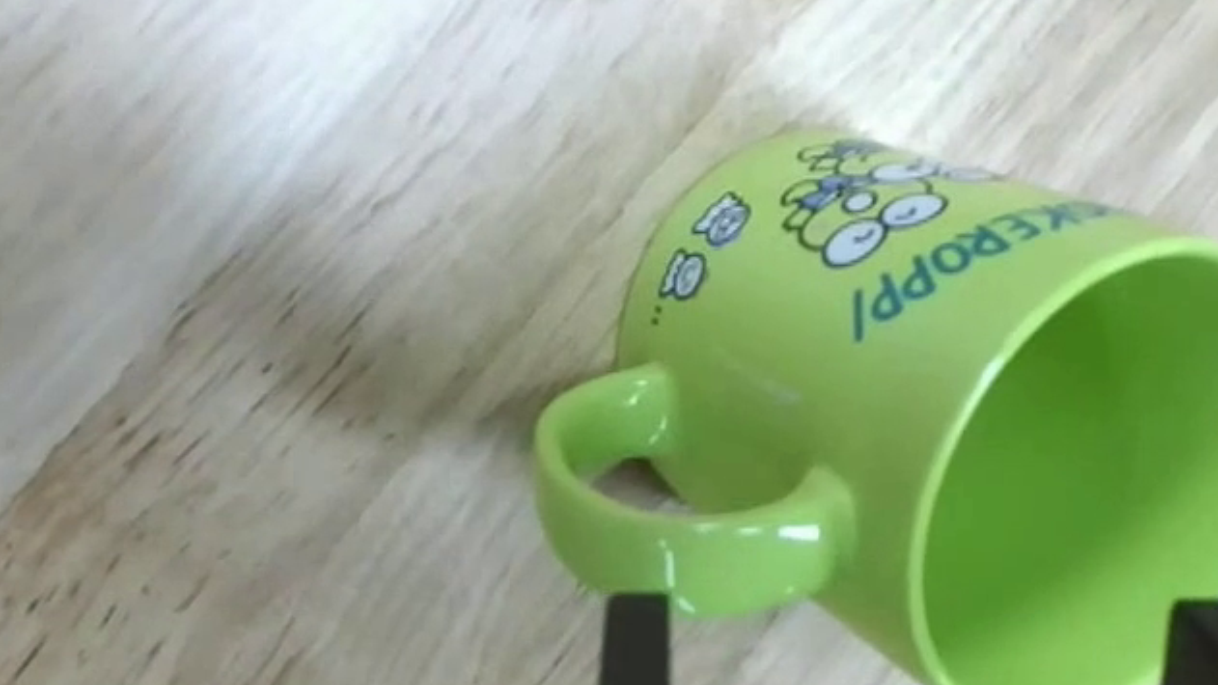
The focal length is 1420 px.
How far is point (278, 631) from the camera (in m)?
0.266
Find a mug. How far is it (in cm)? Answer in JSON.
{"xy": [819, 367], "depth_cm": 22.1}
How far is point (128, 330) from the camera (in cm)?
23.1
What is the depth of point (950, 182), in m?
0.238
